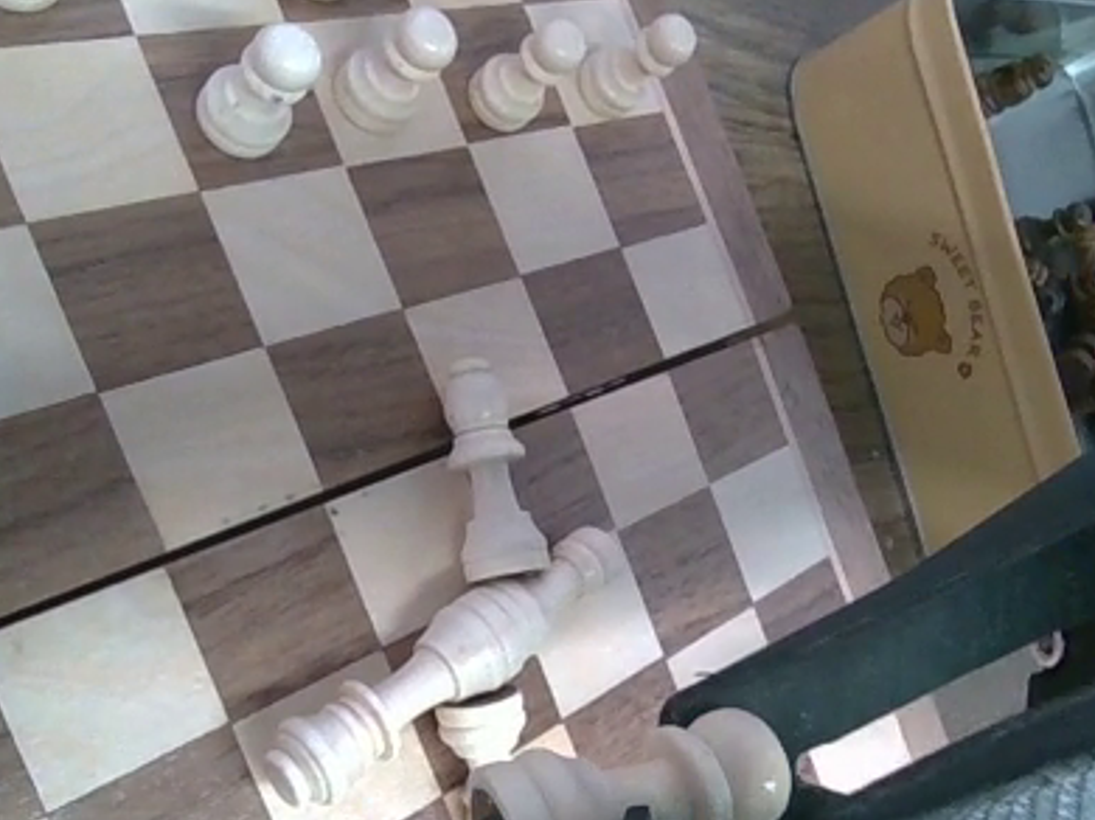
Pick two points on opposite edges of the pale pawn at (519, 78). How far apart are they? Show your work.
Actual span ~ 2.8 cm
Edge pixels: (480, 118), (574, 25)
Span in the image = sqrt((574 - 480)**2 + (118 - 25)**2) = 132 px
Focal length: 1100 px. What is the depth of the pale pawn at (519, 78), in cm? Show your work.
Depth = focal length * actual span / span in the image = 1100 * 2.8 / 132 = 23.3 cm
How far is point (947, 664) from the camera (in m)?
0.118
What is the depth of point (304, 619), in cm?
19.3
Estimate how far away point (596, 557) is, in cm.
21.5
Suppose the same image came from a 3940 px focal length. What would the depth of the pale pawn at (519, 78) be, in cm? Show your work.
Depth = focal length * actual span / span in the image = 3940 * 2.8 / 132 = 83.6 cm
